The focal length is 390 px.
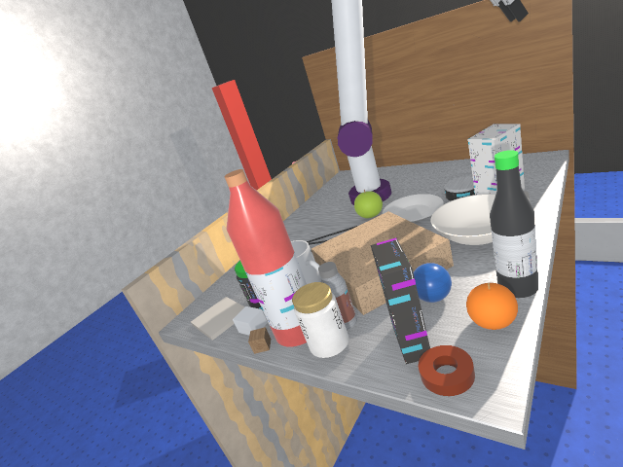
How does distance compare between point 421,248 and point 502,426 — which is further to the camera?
point 421,248

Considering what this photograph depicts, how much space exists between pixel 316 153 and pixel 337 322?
0.824 metres

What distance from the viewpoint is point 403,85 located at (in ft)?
3.833

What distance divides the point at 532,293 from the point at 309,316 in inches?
13.98

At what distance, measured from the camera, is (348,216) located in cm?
108.3

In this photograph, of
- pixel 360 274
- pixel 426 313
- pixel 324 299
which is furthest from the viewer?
pixel 360 274

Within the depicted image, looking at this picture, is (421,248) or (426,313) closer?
(426,313)

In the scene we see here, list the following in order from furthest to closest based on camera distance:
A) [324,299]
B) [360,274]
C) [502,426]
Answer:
[360,274] > [324,299] > [502,426]

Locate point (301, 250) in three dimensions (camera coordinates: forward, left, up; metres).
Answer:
(0.805, 0.021, -0.035)

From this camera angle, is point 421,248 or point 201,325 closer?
point 421,248

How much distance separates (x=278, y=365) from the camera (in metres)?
0.657

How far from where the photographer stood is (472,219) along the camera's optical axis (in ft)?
2.822

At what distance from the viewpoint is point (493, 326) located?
0.562m

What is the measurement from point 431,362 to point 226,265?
614 millimetres

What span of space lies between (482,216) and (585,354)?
1.089 m

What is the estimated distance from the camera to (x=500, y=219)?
1.892 feet

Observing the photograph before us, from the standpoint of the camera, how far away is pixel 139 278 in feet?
2.726

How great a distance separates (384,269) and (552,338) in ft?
3.803

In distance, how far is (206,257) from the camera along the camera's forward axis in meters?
0.962

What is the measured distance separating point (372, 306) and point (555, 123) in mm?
738

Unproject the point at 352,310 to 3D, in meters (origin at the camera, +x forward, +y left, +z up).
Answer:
(0.680, -0.071, -0.133)

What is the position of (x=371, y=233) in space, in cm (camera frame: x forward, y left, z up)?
(83.5, -12.7, 0.1)

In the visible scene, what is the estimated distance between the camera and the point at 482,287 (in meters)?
0.579
